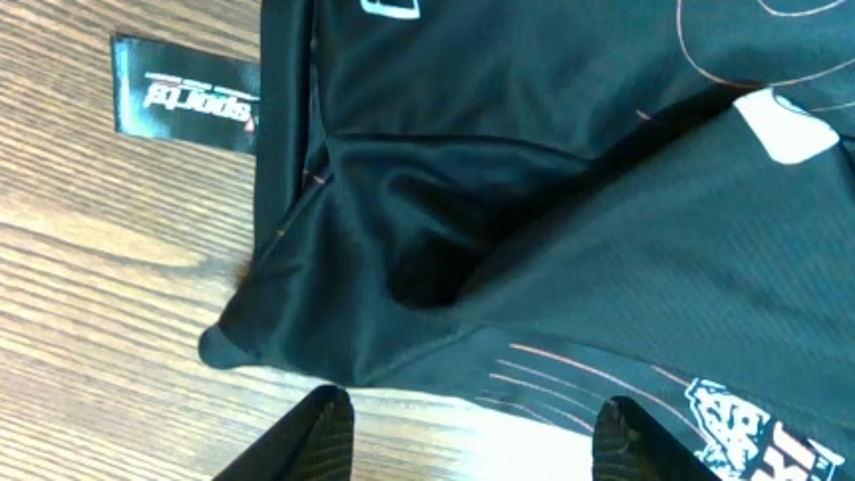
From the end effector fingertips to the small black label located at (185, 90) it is 6 in.
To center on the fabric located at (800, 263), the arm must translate right.
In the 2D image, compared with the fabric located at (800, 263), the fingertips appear lower.
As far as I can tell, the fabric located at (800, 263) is 7 in from the camera.
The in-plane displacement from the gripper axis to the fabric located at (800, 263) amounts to 3 in right and 1 in down.
